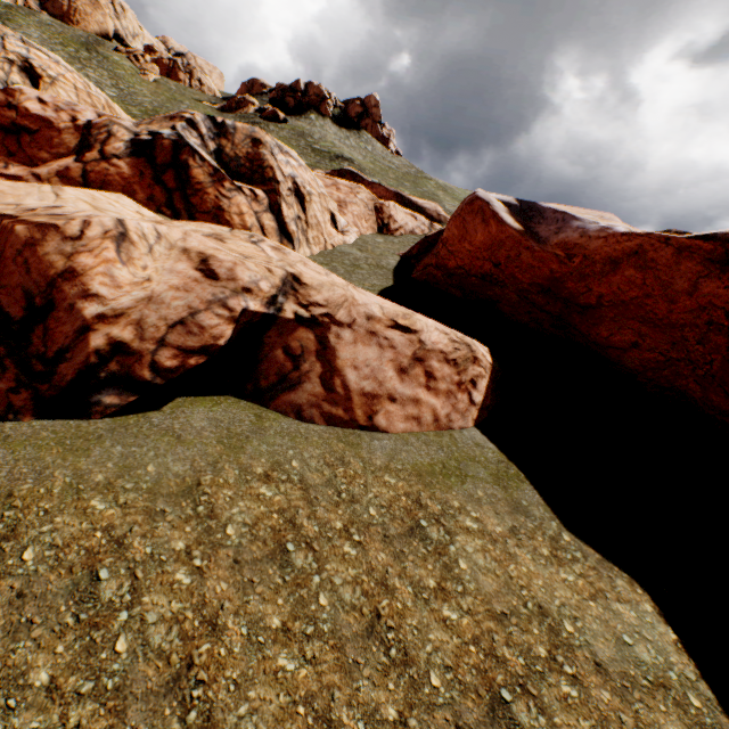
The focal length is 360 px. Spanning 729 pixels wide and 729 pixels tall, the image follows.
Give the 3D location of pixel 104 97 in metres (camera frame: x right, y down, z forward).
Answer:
(-17.36, -17.82, 24.31)

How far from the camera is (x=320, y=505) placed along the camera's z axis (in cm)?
802

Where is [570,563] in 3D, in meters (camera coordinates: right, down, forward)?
(4.60, 4.45, 8.16)

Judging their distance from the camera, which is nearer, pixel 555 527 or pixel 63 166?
pixel 555 527

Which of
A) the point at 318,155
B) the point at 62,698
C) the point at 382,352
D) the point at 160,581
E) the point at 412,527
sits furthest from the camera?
the point at 318,155

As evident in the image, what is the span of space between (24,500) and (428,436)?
29.4 ft

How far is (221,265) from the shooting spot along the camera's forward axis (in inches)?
378

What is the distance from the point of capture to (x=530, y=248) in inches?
651

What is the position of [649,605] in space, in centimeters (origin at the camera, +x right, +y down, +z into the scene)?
(604, 510, 771)

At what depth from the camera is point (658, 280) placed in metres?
13.8

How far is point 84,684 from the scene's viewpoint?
4.82m

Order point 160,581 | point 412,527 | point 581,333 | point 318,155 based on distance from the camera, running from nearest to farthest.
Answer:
1. point 160,581
2. point 412,527
3. point 581,333
4. point 318,155

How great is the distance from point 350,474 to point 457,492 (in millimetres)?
2751

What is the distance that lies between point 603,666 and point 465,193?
214 feet

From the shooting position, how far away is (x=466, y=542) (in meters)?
8.03

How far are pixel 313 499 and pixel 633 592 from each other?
284 inches

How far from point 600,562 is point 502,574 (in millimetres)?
2650

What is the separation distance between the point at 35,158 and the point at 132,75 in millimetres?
53488

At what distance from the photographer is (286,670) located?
5480mm

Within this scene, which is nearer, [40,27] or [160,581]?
[160,581]

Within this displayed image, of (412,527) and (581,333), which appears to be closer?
(412,527)

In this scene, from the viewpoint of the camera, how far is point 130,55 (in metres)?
57.5

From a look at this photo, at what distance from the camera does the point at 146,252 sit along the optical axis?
9242 millimetres
